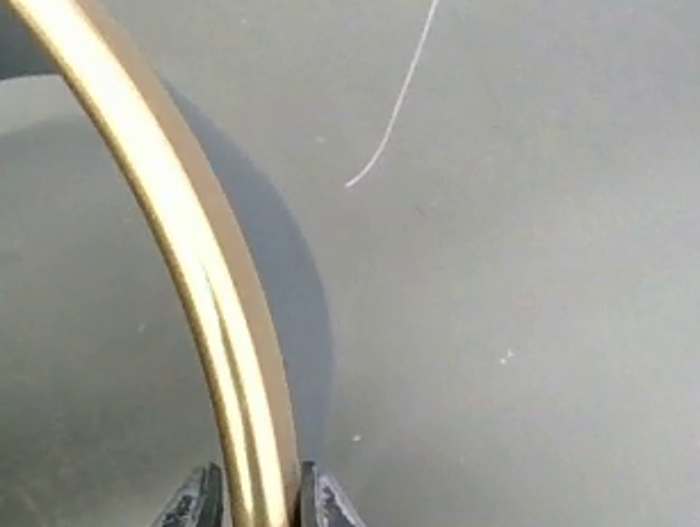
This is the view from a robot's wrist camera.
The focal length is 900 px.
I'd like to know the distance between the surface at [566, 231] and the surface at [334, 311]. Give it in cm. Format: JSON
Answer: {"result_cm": 13.1}
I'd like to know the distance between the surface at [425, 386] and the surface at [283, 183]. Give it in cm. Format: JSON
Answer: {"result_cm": 12.1}
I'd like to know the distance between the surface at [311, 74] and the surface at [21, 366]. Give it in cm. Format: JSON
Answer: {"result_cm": 20.4}
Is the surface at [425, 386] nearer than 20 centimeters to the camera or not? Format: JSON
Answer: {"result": false}
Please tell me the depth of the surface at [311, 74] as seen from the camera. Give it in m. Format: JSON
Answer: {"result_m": 0.465}
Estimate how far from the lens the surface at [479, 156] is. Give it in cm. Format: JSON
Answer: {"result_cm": 47.3}
